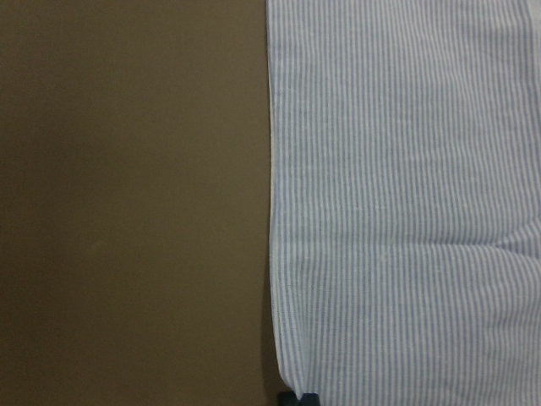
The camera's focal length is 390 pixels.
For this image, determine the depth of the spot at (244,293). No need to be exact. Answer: 18 cm
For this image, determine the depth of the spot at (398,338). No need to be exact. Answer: 18 cm
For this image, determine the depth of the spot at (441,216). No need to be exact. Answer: 20 cm
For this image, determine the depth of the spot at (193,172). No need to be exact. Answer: 19 cm
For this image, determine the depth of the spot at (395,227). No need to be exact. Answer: 19 cm
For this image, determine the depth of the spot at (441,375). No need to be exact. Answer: 18 cm
